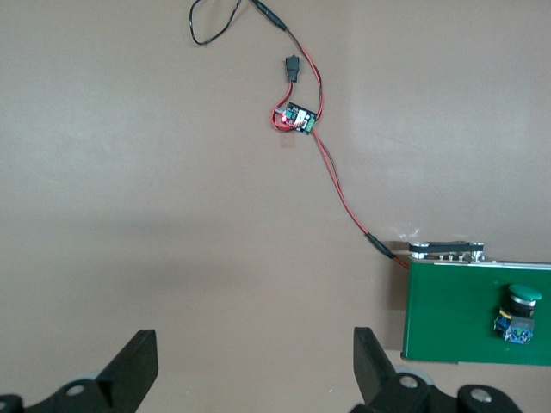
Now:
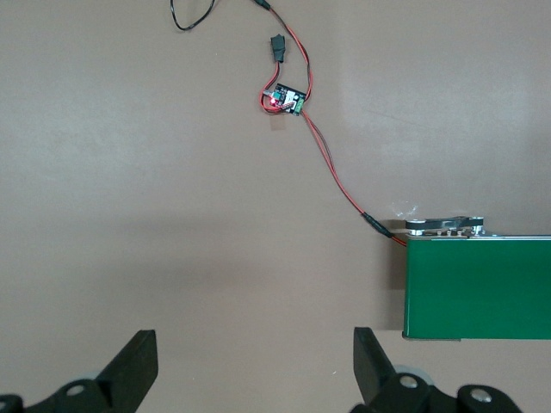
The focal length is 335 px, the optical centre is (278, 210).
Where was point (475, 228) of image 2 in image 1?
[475, 253]
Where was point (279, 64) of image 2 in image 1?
[292, 84]
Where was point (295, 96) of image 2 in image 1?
[307, 116]
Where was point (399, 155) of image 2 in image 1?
[404, 178]
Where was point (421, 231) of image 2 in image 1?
[424, 255]
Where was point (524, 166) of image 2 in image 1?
[523, 195]
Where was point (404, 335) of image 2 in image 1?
[402, 356]
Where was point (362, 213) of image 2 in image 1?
[365, 233]
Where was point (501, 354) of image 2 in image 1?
[494, 378]
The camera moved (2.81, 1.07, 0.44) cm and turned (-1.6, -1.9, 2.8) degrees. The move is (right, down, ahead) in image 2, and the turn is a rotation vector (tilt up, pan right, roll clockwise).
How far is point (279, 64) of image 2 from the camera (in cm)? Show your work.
Match in image 1: (292, 84)
Lens distortion: small
Corrected for the turn = (292, 84) rotated by (1.6, 1.9, -2.8) degrees = (297, 72)
Parallax in x = 297 - 279 = 18 px
Pixels from centre = 297 - 278 = 19 px
Depth = (focal length * move right - pixels from centre * move ahead) / parallax = (335 * 2.81 - 19 * 0.44) / 18 = (941.35 - 8.36) / 18 = 932.99 / 18 = 51.8 cm
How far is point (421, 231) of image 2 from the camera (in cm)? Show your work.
Match in image 1: (424, 255)
Lens distortion: small
Corrected for the turn = (424, 255) rotated by (1.6, 1.9, -2.8) degrees = (439, 239)
Parallax in x = 439 - 421 = 18 px
Pixels from centre = 439 - 278 = 161 px
Depth = (focal length * move right - pixels from centre * move ahead) / parallax = (335 * 2.81 - 161 * 0.44) / 18 = (941.35 - 70.84) / 18 = 870.51 / 18 = 48.4 cm
